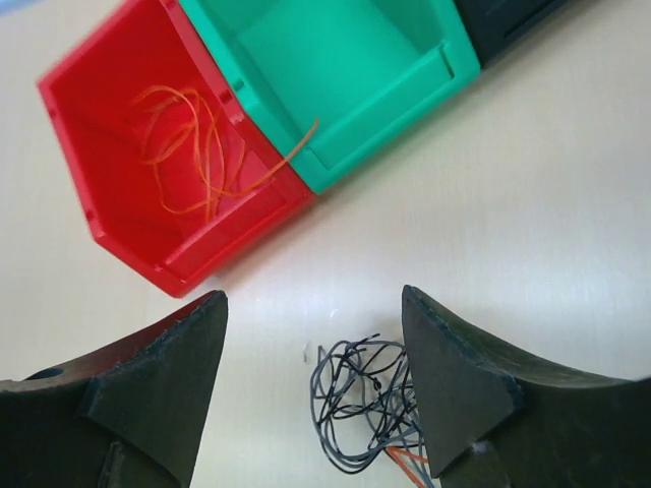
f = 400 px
Question: Picture-wise, does getting the green bin at (346, 71) to the red bin at (107, 218) require moving it down or up?
[A] up [B] down
Answer: [B]

Question: With the green bin at (346, 71) as reference, select right or left: where is the red bin at (107, 218) in the image?
[A] right [B] left
Answer: [B]

